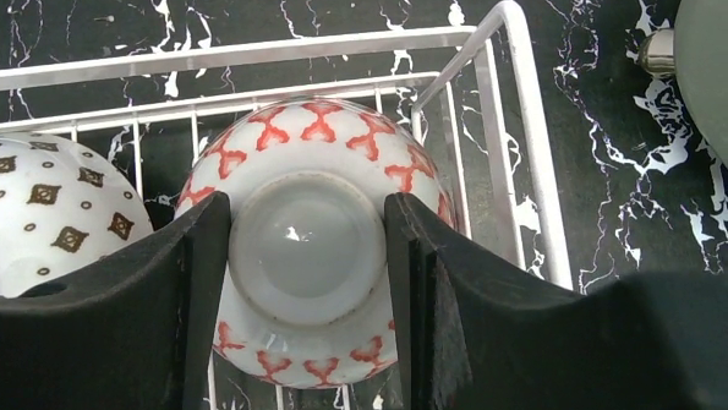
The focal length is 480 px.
Suppose the robot wants the dish rack at (474, 45) to leave its view as fast as possible. Should it rotate the camera left or right? left
Drag the dish rack at (474, 45) horizontally toward the nearest side edge of the frame. Which of its sides is at the front, left or right? right
